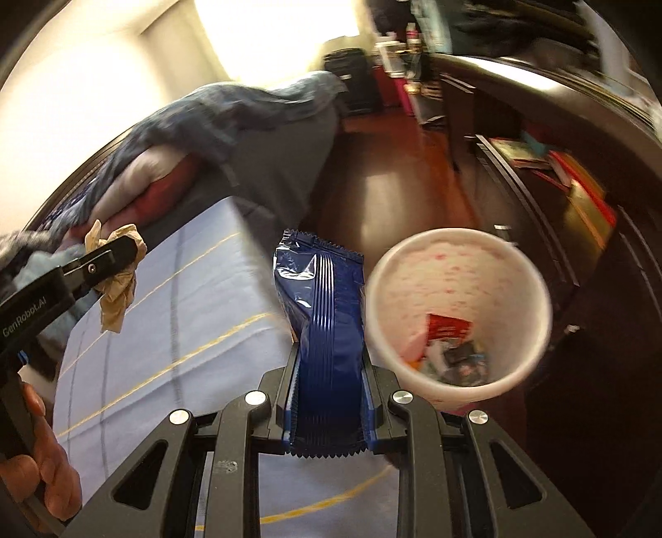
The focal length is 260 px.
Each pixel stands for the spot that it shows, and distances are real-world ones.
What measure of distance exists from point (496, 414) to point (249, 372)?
0.580 meters

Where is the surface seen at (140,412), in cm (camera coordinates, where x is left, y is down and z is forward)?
(19.0, 13.0, 18.1)

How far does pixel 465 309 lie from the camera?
400 millimetres

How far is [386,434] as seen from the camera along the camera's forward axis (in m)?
0.065

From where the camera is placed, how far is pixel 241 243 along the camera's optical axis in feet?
0.995

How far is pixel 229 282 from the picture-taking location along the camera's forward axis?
0.252m

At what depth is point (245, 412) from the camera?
0.068 m

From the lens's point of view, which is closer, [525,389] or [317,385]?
[317,385]

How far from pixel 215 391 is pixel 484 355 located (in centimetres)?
44.4

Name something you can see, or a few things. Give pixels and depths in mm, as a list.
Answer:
- blue foil snack wrapper (327, 331): 103 mm

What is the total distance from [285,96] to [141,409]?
107.3 centimetres

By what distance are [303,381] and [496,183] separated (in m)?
0.731

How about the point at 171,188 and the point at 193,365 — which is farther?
the point at 171,188

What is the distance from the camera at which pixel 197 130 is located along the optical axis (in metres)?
0.396

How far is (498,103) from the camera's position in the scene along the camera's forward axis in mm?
464

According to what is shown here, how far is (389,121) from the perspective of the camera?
1797 millimetres

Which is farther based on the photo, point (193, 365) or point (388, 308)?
point (388, 308)

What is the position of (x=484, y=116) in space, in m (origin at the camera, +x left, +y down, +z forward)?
(-0.476, -0.506, 0.525)
